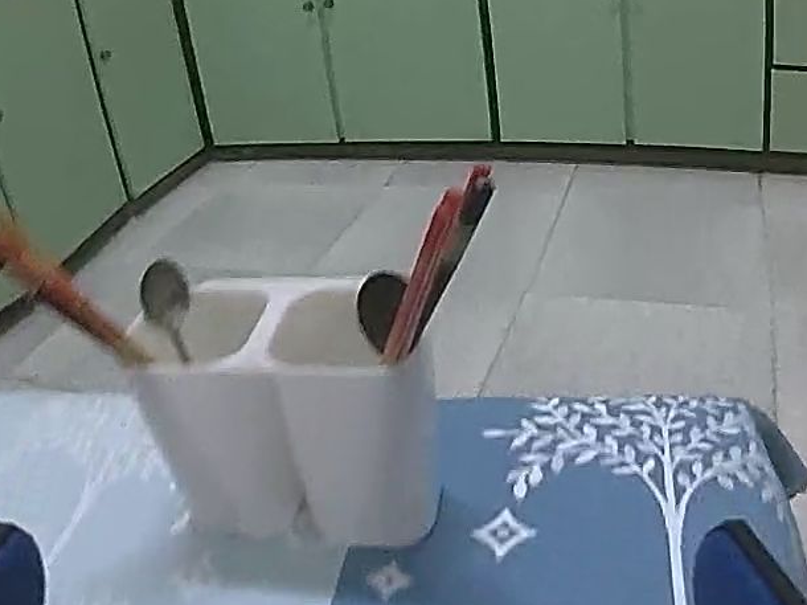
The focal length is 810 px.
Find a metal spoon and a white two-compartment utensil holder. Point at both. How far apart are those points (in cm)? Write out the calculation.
Metal spoon: pixel (166, 289), depth: about 41.4 cm
White two-compartment utensil holder: pixel (283, 415), depth: about 37.1 cm
Offset in the image plane: about 8.9 cm
Depth offset = 41.4 - 37.1 = 4.3 cm
Straight-line distance = sqrt(offset in the image plane^2 + depth offset^2) = sqrt(8.9^2 + 4.3^2) = 9.9 cm
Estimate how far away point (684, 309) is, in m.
1.449
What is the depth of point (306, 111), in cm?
233.8
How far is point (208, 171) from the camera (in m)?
2.477
